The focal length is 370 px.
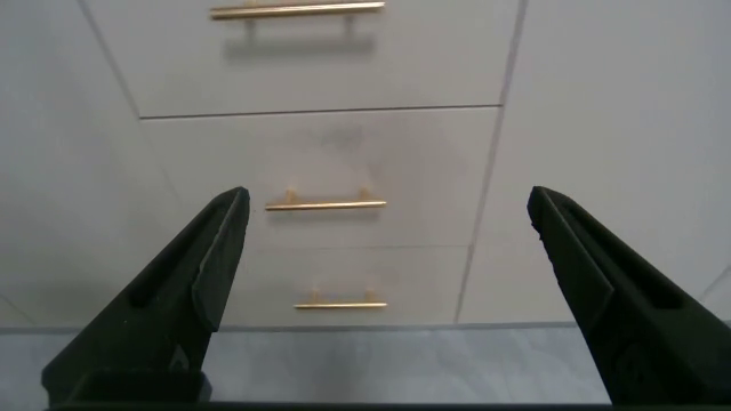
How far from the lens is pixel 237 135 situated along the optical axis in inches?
16.38

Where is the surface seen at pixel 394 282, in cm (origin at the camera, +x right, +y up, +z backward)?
(5.3, -12.7, -60.4)

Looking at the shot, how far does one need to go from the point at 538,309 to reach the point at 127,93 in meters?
0.70

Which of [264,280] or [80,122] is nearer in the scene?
[80,122]

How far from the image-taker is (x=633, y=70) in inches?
14.02

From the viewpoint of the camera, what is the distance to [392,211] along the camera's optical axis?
494 mm

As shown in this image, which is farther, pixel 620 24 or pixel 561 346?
pixel 561 346

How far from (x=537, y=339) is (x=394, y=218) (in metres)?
0.46

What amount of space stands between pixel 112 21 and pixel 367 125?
0.26 meters

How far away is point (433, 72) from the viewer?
36.4 cm

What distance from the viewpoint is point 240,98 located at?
38.5cm

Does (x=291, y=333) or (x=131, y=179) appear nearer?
(x=131, y=179)

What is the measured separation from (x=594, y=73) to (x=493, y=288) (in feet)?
1.22

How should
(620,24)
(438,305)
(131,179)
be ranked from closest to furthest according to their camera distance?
(620,24), (131,179), (438,305)

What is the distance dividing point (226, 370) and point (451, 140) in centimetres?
66.3

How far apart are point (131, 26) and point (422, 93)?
27.9 cm

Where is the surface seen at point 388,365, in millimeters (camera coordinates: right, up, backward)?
(53, -317, -726)

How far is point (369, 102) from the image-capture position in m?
0.39

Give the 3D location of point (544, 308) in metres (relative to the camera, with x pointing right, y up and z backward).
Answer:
(0.330, -0.189, -0.666)

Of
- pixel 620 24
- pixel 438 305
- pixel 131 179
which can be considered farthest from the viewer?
pixel 438 305

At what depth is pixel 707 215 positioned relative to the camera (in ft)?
1.64

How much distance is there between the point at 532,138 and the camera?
0.41 meters

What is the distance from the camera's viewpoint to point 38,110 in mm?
400
